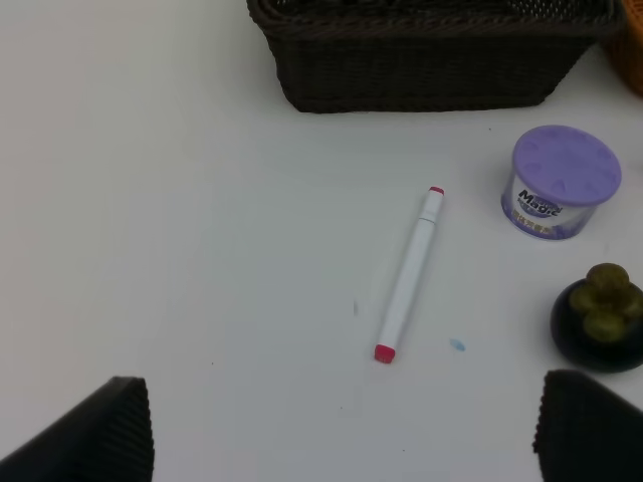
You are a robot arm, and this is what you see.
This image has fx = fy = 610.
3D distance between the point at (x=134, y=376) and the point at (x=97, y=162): 246 mm
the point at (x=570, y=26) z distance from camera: 551 mm
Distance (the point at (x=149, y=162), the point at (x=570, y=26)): 424 mm
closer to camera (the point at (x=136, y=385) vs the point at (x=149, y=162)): the point at (x=136, y=385)
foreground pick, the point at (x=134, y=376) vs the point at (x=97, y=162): the point at (x=134, y=376)
